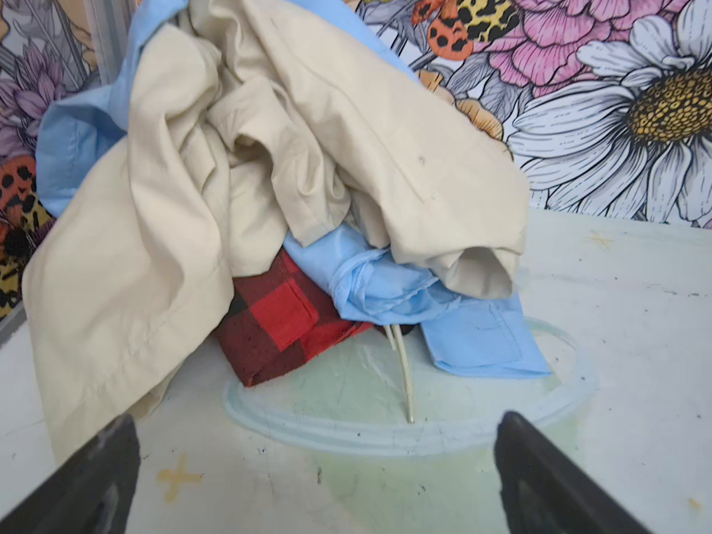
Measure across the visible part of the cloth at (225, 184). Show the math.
Physical span ≈ 30.4 cm
Endpoints: (34, 254), (447, 104)
Span in the image = √((447 − 34)² + (254 − 104)²) = 439 px
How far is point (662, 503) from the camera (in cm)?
22.0
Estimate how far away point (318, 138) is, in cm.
25.0
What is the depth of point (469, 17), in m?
0.407
